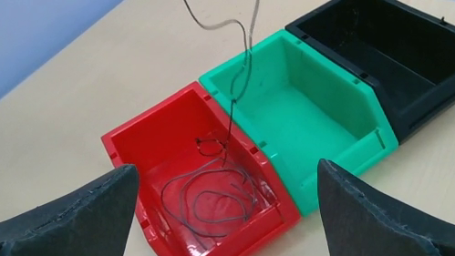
Prompt: Would panning the wrist camera slightly right bring the green plastic bin at x=306, y=112 nearer the image centre?
Response: Yes.

Prompt: Which vertical rule-of-thirds line is the black plastic bin at x=412, y=56 nearer to: left or right?
Response: Right.

Prompt: A hand reaching in from which edge of the photo is more likely to knock the green plastic bin at x=306, y=112, right or left?
Response: Right.

Prompt: If someone blew on the black plastic bin at x=412, y=56 from the side facing the middle of the photo, which way would it drift in the image, right or left?
Response: Right.

